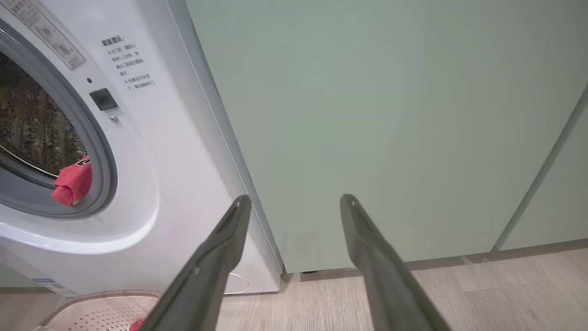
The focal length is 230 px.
The actual distance between the point at (x=226, y=135) and the point at (x=236, y=276) is close to 326 millimeters.
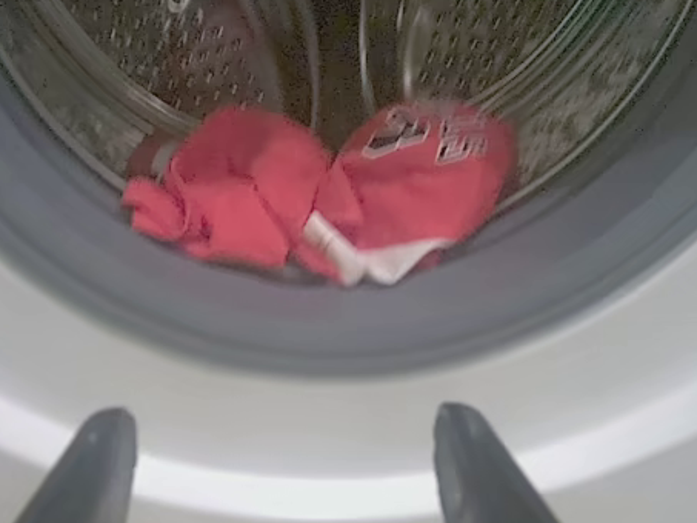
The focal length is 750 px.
The actual distance between the point at (x=423, y=397) and the point at (x=145, y=205) is close to 164 millimeters.
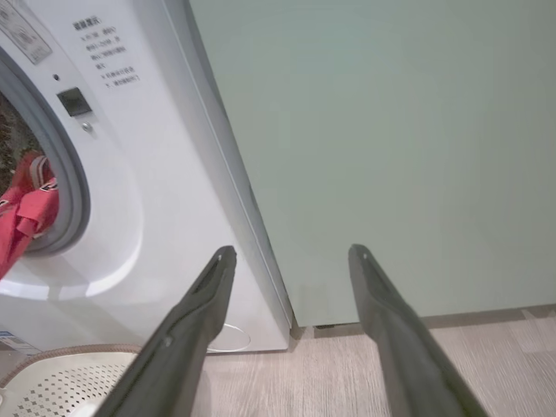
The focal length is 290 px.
The actual distance between the point at (x=553, y=181) and the point at (x=99, y=41) is close to 445 millimeters.
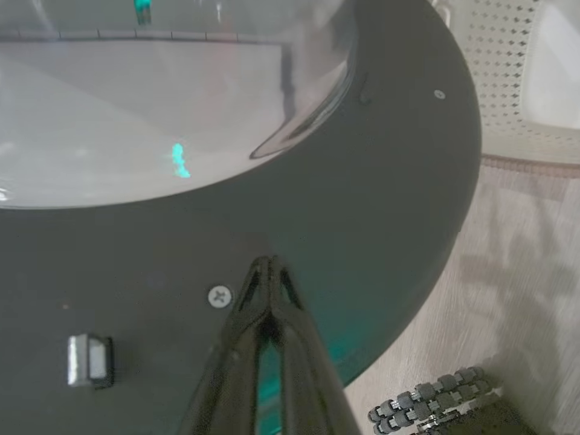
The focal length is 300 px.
The actual distance between the point at (x=440, y=309) and the point at (x=526, y=185) is close to 300 millimeters.
